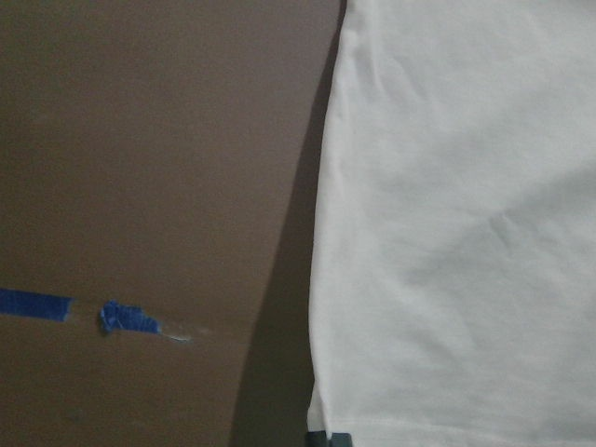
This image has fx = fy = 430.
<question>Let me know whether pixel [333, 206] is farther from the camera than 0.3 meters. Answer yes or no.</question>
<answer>no</answer>
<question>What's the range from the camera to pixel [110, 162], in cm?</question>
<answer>It's 18.7 centimeters away.</answer>
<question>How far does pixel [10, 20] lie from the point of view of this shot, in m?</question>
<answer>I'd say 0.182 meters.</answer>
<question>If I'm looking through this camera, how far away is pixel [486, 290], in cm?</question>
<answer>Roughly 21.4 centimeters.</answer>
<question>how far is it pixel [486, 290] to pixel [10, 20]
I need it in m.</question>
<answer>0.248 meters</answer>
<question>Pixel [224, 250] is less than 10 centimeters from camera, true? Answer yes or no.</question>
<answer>no</answer>
